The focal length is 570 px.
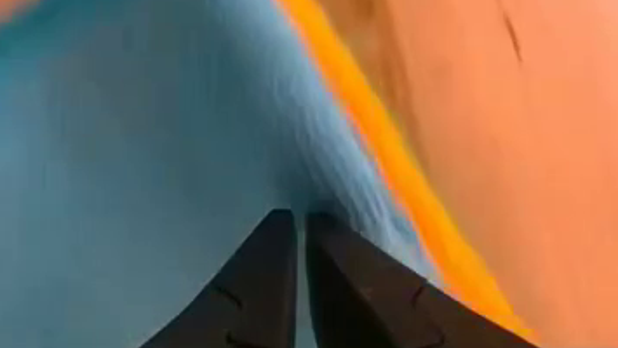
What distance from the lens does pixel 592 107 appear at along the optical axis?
17.9 cm

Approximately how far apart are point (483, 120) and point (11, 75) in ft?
0.432

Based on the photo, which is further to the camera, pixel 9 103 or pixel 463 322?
pixel 9 103

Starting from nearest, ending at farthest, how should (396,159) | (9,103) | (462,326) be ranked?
(462,326)
(9,103)
(396,159)

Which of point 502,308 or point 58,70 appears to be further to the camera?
point 502,308

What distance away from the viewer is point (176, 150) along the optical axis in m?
0.147

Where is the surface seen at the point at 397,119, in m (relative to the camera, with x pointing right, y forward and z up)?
(0.025, 0.164, 0.016)

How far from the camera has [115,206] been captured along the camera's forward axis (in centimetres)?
14.7

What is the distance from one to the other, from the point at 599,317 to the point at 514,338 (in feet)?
0.446

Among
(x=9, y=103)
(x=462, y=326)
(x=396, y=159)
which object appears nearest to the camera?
(x=462, y=326)

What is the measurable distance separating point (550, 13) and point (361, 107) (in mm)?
66

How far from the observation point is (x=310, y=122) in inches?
5.46

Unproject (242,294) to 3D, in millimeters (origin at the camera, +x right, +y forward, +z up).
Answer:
(-8, 71, -15)

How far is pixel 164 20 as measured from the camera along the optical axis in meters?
0.142

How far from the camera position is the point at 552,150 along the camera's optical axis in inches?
6.94

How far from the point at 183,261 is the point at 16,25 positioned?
0.076m

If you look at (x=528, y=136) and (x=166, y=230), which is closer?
(x=166, y=230)

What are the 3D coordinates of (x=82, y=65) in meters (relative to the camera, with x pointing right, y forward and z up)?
(-0.059, 0.143, 0.028)

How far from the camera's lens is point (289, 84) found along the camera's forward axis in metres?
0.140

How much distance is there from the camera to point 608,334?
184mm

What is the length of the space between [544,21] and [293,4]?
0.077 meters

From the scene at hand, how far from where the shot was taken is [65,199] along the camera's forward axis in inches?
5.65

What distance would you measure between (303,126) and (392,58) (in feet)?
0.133
